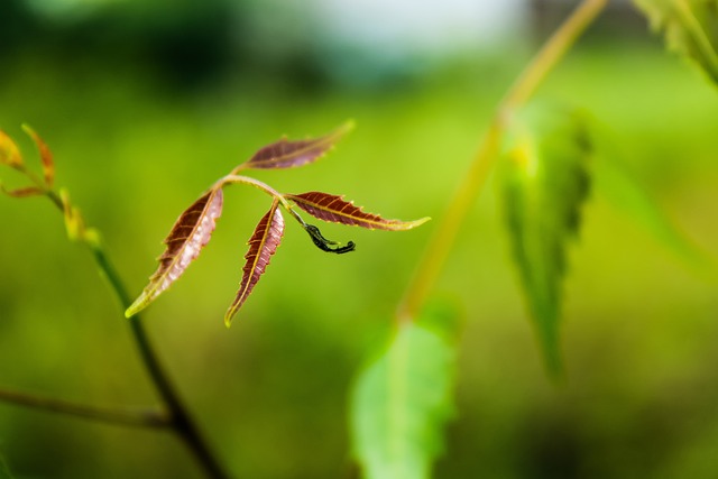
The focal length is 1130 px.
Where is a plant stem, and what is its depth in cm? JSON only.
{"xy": [265, 190], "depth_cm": 22.6}
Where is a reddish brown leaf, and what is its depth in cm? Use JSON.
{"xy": [347, 212], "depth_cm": 21.7}
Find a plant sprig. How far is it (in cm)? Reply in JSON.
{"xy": [268, 226], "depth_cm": 21.6}
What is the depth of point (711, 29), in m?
0.286
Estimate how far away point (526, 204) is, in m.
0.336
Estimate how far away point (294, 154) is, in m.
0.254
